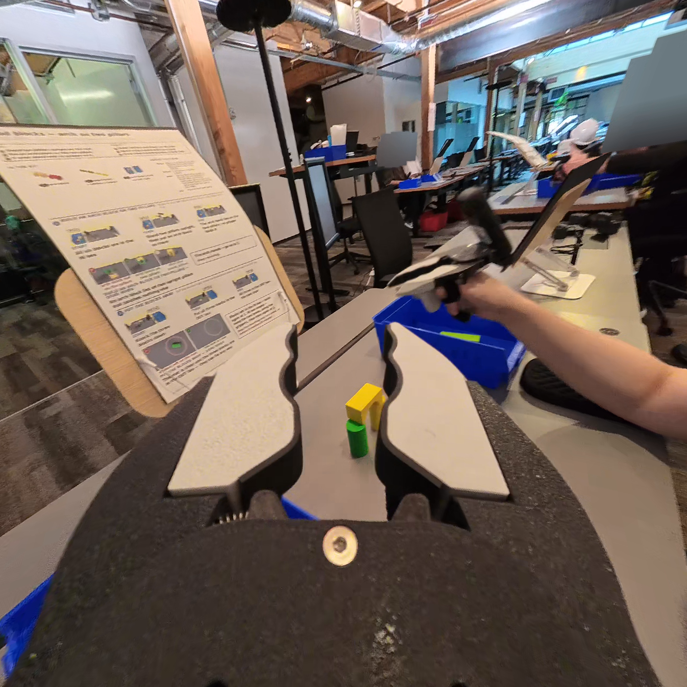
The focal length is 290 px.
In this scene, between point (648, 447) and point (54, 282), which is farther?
point (54, 282)

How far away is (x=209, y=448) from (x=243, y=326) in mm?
472

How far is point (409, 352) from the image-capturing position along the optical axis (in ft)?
0.349

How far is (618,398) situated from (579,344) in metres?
0.106

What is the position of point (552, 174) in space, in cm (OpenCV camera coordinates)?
(133.5, -107.7, 184.0)

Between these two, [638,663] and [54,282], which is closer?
[638,663]

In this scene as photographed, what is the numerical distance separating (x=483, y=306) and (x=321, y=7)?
199.44 inches

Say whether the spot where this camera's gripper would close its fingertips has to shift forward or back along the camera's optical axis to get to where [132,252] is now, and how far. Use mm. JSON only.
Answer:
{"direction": "forward", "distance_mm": 271}

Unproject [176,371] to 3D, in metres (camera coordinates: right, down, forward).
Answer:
(-0.252, 0.042, 0.434)

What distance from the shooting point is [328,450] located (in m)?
0.488

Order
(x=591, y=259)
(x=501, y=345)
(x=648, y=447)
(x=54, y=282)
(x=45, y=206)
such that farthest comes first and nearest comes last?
(x=54, y=282) → (x=591, y=259) → (x=501, y=345) → (x=648, y=447) → (x=45, y=206)

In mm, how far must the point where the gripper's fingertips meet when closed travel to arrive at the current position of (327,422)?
429

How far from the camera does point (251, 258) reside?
1.784 ft

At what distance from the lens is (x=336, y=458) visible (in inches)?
18.64

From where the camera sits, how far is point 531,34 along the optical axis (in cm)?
444.9

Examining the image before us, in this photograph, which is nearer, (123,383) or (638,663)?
(638,663)

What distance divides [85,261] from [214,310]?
0.554ft

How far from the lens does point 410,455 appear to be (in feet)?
0.227

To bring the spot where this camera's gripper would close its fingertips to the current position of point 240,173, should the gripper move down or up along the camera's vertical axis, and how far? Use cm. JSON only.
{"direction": "up", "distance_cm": 165.7}

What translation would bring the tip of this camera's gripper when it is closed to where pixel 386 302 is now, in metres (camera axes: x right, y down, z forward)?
(0.145, -0.132, 0.828)

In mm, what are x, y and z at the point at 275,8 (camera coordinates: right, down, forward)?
(-367, -1810, 1558)

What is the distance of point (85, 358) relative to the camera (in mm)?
2602

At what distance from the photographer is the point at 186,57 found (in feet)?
7.692

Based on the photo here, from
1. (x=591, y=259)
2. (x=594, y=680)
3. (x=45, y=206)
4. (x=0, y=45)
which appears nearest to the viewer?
(x=594, y=680)

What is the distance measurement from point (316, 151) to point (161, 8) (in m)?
1.819

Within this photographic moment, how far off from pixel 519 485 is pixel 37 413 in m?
2.888

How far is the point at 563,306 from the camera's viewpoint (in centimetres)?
85.4
